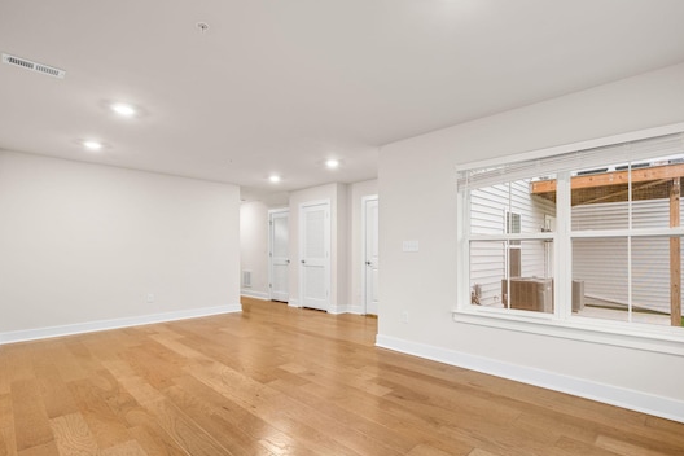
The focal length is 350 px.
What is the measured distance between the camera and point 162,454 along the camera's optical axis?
2.03m

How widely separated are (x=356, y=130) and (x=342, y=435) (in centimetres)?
292

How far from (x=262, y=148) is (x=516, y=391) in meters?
3.87

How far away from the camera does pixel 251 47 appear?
93.4 inches

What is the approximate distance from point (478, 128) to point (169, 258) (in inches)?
208

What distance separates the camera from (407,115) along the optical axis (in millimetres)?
3410

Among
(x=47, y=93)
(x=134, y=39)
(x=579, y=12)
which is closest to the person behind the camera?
(x=579, y=12)

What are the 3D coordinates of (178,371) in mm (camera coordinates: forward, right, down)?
(3445, -1575, 1396)

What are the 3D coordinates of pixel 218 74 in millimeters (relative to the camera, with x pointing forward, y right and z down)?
(2731, -900, -1125)

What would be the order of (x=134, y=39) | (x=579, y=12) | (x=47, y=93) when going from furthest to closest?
(x=47, y=93), (x=134, y=39), (x=579, y=12)

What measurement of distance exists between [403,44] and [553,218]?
193 cm

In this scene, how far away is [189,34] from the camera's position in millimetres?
2250

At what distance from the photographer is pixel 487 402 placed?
257cm

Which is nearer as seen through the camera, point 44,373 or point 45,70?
point 45,70

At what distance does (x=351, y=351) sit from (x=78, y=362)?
2.89m

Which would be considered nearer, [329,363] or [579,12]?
[579,12]

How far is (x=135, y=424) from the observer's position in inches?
94.3

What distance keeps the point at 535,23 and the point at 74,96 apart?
3540mm

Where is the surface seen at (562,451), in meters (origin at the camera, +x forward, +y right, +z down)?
(1.90, 1.31, 1.32)

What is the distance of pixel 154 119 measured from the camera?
3687 mm

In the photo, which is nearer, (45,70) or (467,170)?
(45,70)

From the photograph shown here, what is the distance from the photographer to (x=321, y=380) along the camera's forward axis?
3.13 meters

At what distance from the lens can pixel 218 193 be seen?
6.84 metres
